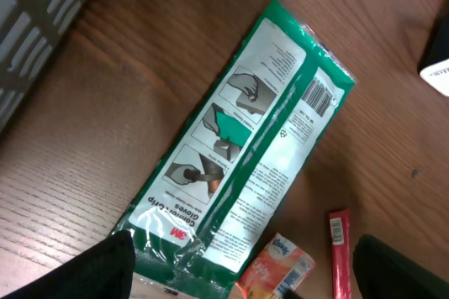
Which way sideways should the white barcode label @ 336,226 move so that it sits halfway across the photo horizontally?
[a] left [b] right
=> [a]
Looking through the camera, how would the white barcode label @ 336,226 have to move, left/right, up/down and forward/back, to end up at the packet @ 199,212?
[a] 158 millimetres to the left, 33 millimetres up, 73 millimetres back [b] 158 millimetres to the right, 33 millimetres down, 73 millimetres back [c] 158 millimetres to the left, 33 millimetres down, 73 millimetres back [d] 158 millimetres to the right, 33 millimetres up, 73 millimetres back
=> [a]
